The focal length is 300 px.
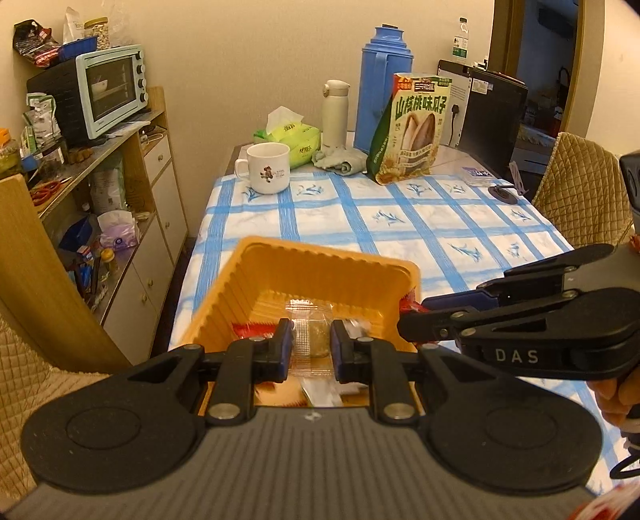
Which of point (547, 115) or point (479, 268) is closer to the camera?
point (479, 268)

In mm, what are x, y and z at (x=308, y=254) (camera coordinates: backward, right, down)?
(-345, -4, 2)

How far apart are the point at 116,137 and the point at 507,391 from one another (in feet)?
3.514

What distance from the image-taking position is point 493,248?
46.5 centimetres

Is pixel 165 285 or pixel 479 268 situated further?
pixel 165 285

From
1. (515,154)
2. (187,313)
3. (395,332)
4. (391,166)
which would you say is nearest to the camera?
(395,332)

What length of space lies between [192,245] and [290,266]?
4.247 ft

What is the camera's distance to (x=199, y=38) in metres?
0.910

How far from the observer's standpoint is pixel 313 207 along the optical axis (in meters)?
0.537

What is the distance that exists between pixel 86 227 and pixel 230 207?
68.4 cm

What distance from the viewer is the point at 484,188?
2.145 feet

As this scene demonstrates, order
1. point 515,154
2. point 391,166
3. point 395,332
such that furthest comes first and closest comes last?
point 515,154 > point 391,166 > point 395,332

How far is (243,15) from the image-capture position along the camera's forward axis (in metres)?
0.876

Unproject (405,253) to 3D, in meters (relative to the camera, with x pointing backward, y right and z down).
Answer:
(-0.446, 0.144, 0.001)

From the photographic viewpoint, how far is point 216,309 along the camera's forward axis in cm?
28.2

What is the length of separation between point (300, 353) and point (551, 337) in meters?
0.112

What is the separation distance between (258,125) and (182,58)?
46.4 centimetres

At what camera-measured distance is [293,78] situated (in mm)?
1083

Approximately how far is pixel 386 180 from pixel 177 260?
1070 mm

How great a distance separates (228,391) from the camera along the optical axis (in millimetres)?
67

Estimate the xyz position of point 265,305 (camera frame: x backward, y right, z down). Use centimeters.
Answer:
(-35.8, -5.7, 6.3)

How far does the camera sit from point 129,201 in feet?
3.296

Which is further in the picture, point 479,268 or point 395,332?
point 479,268
